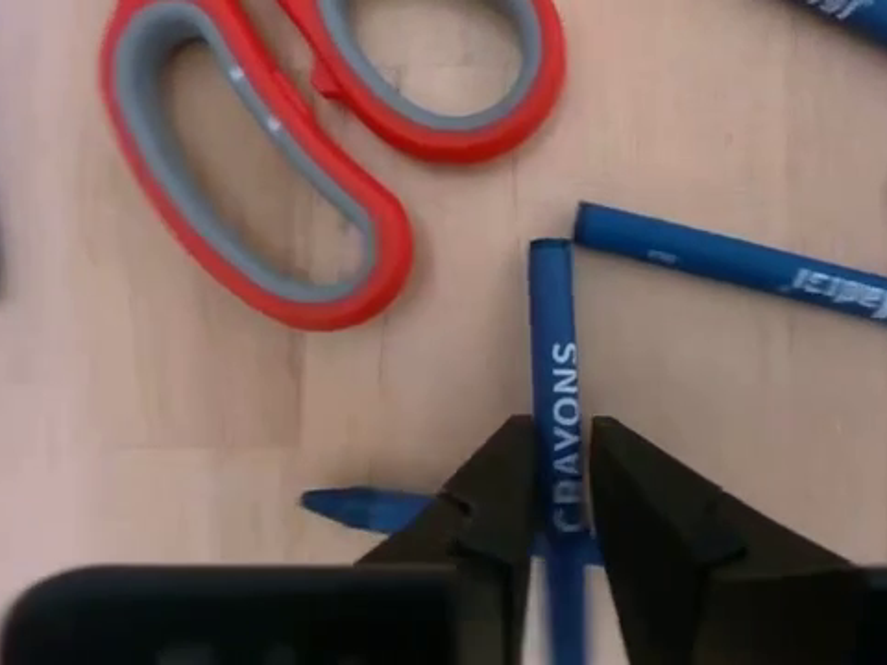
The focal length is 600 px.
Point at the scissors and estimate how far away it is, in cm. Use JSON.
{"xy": [287, 296], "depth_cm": 10.4}
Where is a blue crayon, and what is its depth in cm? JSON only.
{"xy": [850, 292], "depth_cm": 10.2}
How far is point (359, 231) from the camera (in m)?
0.110
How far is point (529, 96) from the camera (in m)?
0.104
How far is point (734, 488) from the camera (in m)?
0.109
